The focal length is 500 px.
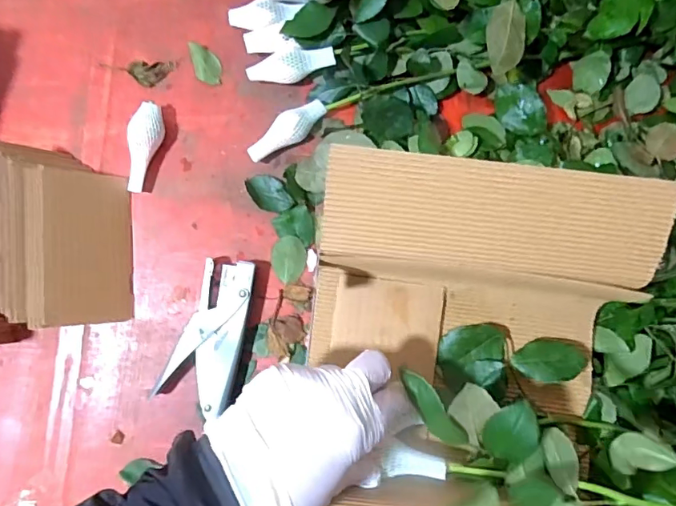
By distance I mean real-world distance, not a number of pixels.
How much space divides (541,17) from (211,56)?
1.054 feet

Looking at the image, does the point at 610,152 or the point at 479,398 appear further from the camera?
the point at 610,152

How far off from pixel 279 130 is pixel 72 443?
1.180 ft

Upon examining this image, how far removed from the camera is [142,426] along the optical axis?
48.7 cm

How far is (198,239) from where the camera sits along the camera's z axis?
50.0 centimetres

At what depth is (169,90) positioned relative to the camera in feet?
1.664

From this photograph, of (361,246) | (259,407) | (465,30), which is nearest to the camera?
(259,407)

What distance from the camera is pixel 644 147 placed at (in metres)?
0.482

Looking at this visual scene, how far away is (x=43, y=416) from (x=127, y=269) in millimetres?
159

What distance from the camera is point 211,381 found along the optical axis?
1.525 feet

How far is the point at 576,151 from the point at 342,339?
310 millimetres

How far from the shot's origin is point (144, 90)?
19.86 inches

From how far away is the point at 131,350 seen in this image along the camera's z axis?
48.7cm

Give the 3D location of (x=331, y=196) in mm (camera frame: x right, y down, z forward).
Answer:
(-4, -34, 304)

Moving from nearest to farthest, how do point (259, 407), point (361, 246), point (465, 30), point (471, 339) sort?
point (259, 407)
point (361, 246)
point (471, 339)
point (465, 30)

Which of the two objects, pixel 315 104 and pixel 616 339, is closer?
pixel 616 339

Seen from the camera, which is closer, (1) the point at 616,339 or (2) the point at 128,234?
(1) the point at 616,339

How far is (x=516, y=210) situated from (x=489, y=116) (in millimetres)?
236

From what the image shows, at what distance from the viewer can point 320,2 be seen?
471 millimetres

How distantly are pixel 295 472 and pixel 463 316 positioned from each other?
0.602 feet

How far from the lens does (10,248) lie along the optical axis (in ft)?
1.416

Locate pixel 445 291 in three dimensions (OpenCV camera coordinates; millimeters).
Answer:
(82, 29, 380)

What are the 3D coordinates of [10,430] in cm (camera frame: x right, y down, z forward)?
(-30.9, 16.7, 47.3)
